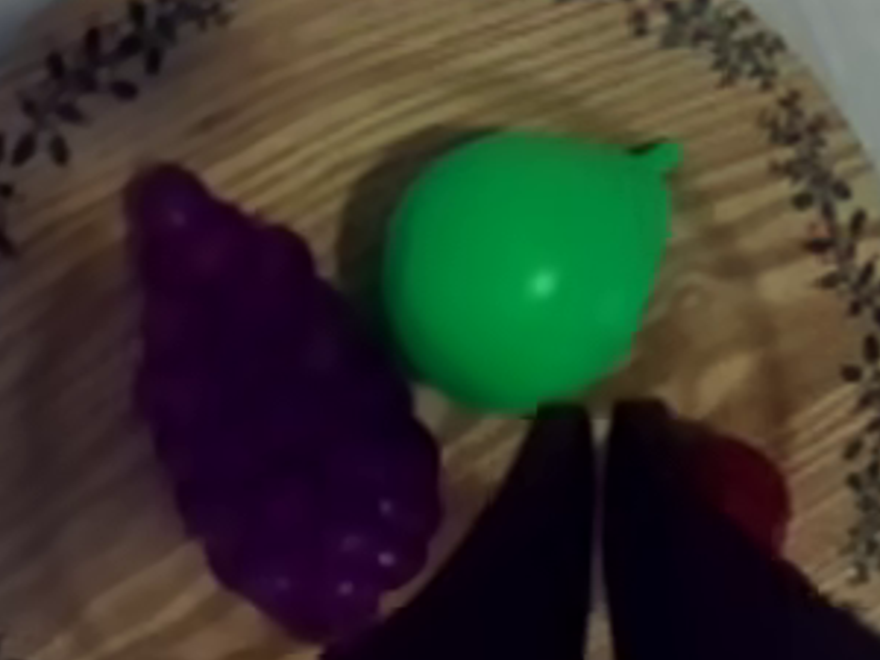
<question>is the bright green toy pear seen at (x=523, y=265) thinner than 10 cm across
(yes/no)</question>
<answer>yes</answer>
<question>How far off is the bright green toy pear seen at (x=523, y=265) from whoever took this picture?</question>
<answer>269 mm</answer>
